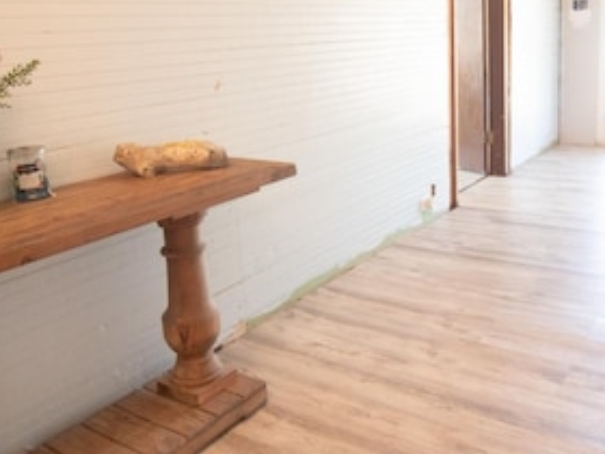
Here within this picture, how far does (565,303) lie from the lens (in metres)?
2.95

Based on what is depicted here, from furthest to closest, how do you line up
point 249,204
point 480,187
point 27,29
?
1. point 480,187
2. point 249,204
3. point 27,29

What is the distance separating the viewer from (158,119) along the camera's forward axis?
93.2 inches

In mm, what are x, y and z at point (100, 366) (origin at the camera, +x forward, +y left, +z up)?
(2339, 676, -460)

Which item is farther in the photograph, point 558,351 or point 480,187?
point 480,187

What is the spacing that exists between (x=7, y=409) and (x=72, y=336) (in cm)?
27

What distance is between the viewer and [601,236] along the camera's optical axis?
3762 millimetres

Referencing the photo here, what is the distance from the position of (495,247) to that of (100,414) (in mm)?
2342

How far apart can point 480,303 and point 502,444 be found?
104 cm

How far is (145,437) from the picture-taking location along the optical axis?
2.14 m

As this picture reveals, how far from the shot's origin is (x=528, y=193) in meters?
4.80

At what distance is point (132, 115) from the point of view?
228cm

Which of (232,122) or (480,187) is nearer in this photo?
(232,122)

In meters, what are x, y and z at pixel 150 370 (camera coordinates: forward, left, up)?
(2.52, 0.55, -0.51)

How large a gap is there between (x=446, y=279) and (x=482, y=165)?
2.44 meters

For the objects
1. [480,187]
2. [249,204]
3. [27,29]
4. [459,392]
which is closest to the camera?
[27,29]

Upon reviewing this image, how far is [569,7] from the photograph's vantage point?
242 inches

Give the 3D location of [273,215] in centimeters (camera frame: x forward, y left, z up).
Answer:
(298, 12, 6)

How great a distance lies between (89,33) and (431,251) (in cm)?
231

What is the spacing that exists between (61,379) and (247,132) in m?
1.15

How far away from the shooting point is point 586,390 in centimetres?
228

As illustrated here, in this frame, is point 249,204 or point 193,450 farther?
point 249,204

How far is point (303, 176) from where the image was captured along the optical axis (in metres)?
3.11
